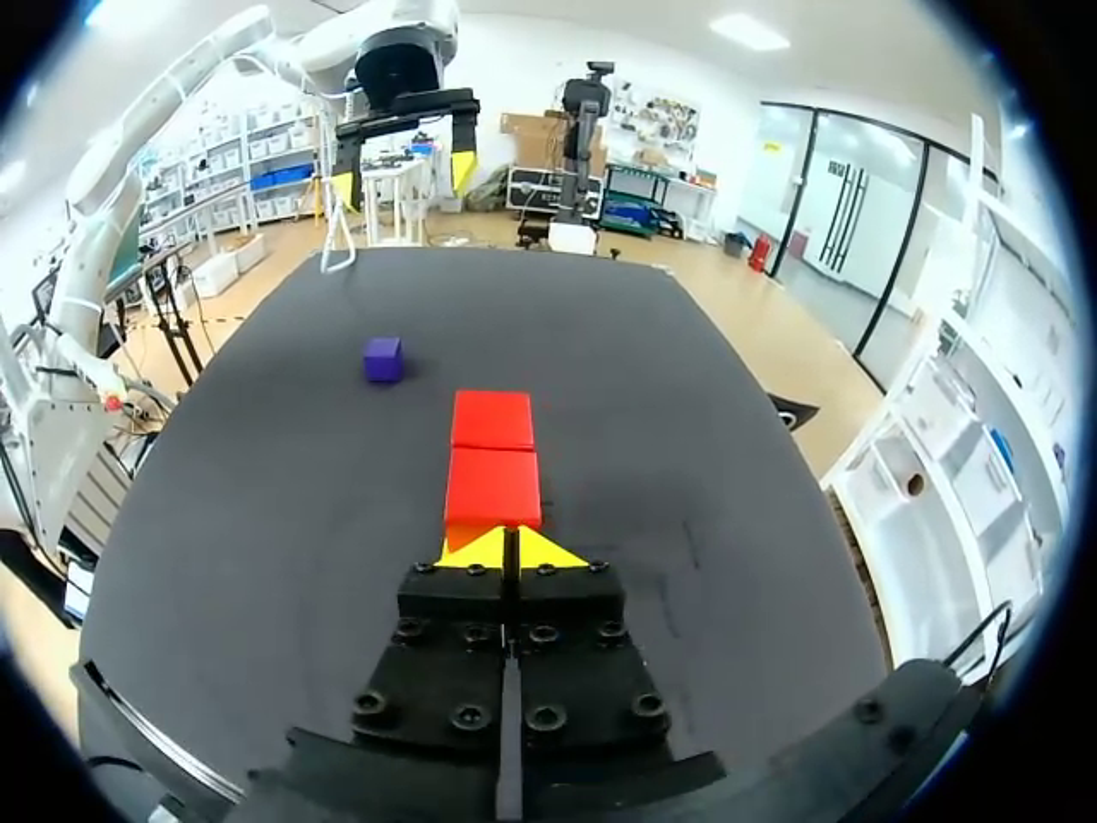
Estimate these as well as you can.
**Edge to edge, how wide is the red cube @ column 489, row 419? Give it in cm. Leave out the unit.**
3.0

